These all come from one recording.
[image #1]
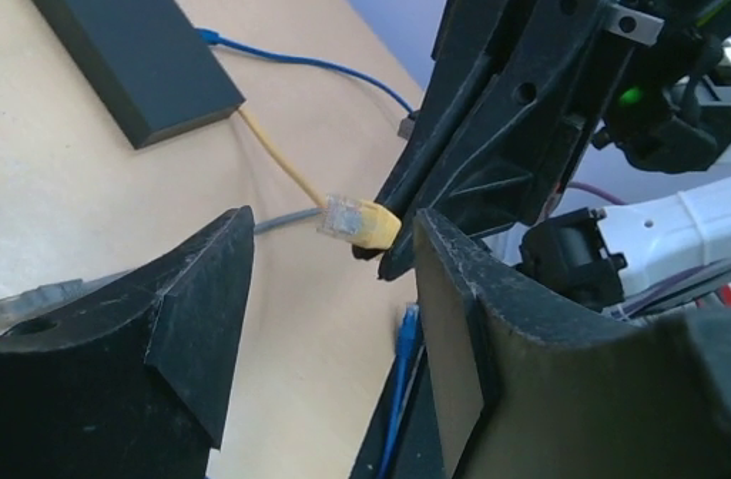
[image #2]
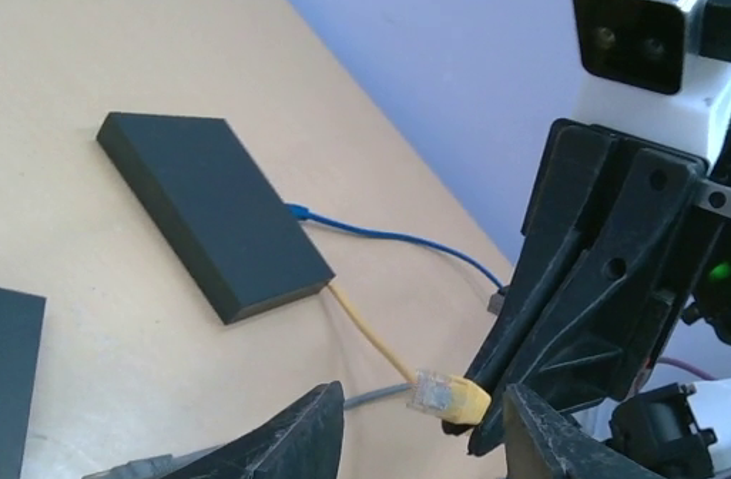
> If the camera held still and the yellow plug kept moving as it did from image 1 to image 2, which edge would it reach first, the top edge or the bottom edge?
The bottom edge.
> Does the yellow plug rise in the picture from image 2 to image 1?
Yes.
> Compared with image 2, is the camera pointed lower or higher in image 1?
Lower.
